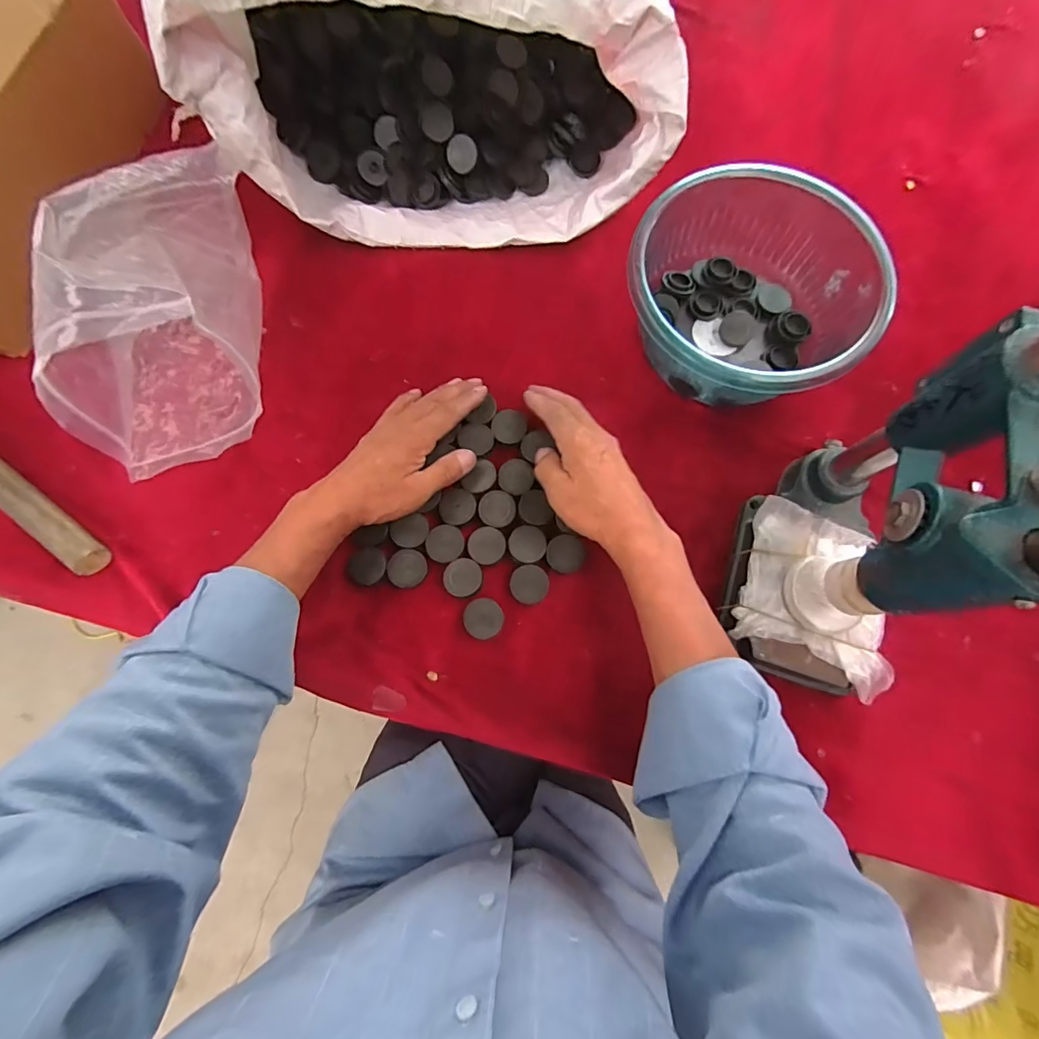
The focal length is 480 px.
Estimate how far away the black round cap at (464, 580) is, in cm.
40.4
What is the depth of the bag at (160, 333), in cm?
40.0
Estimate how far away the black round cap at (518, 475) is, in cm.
42.3
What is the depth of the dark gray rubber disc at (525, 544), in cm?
40.6
